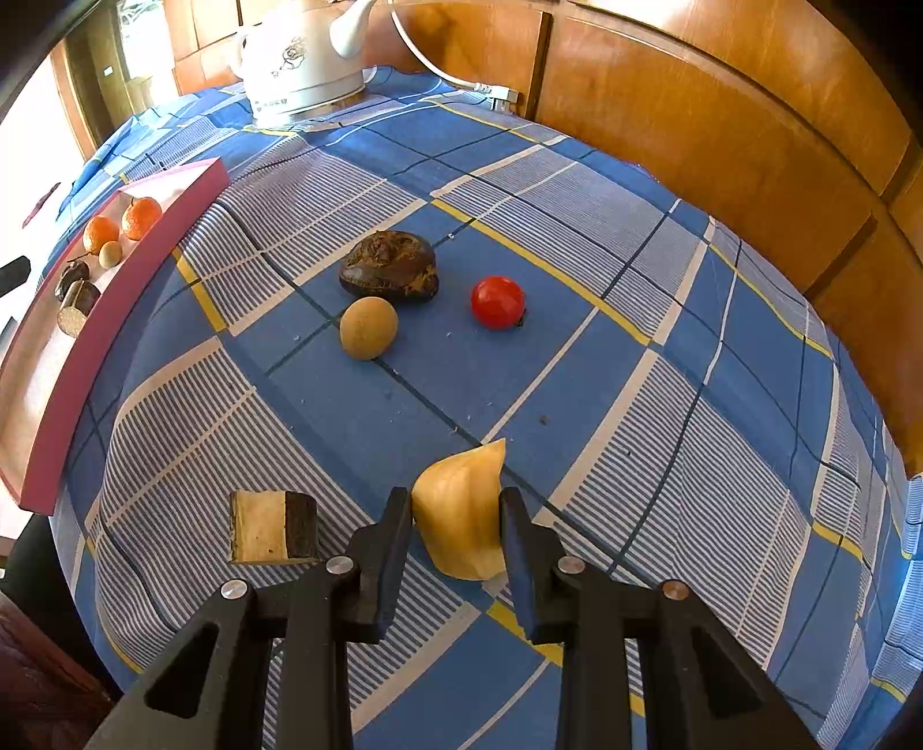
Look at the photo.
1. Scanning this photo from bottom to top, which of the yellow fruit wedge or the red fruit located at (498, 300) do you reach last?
the red fruit
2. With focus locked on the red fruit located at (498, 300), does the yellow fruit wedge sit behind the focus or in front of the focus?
in front of the focus
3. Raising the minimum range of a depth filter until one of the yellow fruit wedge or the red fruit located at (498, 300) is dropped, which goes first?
the yellow fruit wedge
